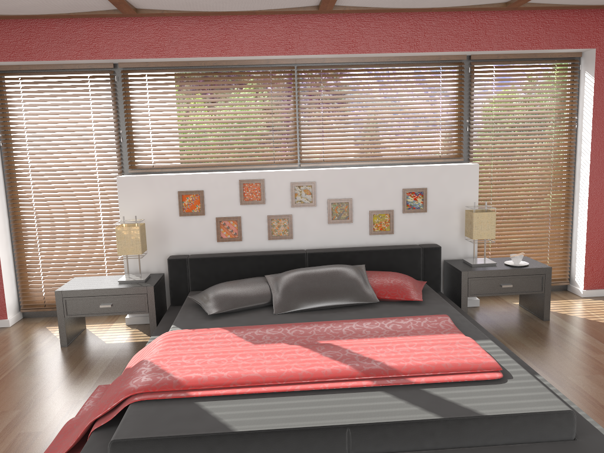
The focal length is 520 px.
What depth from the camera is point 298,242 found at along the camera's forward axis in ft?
14.0

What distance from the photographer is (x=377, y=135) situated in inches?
174

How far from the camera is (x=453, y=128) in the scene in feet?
14.7

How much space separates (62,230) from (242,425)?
301 centimetres

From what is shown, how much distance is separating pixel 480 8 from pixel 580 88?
1307 millimetres

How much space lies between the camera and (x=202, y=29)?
4055 mm

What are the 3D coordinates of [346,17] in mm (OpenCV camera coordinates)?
(350, -1639, 4112)

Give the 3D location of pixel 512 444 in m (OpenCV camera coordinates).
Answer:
(0.85, 0.88, 2.10)

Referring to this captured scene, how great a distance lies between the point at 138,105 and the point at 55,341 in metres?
1.96

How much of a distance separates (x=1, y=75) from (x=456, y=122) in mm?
3740

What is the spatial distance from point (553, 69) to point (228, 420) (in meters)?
4.00

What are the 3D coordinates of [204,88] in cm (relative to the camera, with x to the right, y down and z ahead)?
(-80, -113, 428)

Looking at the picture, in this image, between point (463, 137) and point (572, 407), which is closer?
point (572, 407)

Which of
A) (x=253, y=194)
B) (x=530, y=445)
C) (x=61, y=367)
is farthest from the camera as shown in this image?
(x=253, y=194)

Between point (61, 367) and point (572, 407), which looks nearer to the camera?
point (572, 407)

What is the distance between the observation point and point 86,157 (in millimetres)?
4378

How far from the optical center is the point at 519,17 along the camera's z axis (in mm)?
4202

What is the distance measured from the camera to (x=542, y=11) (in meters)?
4.20

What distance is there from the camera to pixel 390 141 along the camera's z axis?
4468 millimetres

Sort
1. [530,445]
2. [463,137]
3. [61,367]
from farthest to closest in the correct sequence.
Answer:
[463,137]
[61,367]
[530,445]

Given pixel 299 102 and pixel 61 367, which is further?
pixel 299 102

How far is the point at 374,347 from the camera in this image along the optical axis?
269 centimetres

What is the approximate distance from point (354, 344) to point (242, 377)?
2.14 ft
